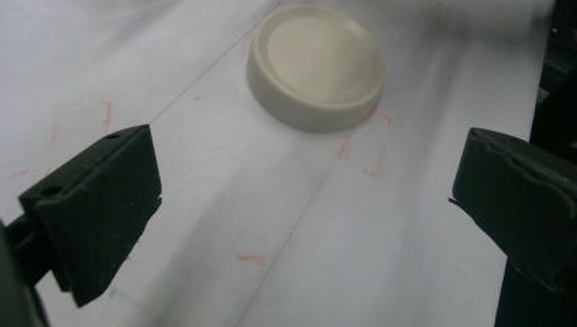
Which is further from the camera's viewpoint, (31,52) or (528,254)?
(31,52)

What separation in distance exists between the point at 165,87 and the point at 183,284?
103mm

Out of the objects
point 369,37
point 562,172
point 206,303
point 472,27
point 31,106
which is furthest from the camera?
point 472,27

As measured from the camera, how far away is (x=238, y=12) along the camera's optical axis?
19.5 cm

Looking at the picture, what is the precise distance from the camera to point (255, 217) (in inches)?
5.56

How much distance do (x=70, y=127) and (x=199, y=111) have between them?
0.062m

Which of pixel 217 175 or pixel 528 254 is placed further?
pixel 217 175

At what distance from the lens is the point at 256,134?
0.161 m

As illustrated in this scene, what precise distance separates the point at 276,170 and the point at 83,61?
0.398 ft

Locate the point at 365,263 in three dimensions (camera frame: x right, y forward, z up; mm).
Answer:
(38, 141, -48)

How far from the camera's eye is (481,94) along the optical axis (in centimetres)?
21.0

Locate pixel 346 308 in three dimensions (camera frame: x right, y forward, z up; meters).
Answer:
(0.026, 0.131, -0.065)

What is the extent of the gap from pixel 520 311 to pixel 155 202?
178 mm

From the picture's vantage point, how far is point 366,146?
6.72 inches

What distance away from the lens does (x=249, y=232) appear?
0.452 feet

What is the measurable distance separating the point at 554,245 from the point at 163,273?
12.8 cm

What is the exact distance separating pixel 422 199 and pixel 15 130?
0.208 meters

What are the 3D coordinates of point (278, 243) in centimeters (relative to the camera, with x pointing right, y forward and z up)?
(-0.4, 13.8, -3.8)

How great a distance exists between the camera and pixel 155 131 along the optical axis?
15.0 cm

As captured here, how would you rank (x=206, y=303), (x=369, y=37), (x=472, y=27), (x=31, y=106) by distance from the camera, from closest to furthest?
(x=206, y=303) → (x=31, y=106) → (x=369, y=37) → (x=472, y=27)

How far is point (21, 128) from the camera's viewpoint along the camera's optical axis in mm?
138

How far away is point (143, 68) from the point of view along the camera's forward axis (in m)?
0.165
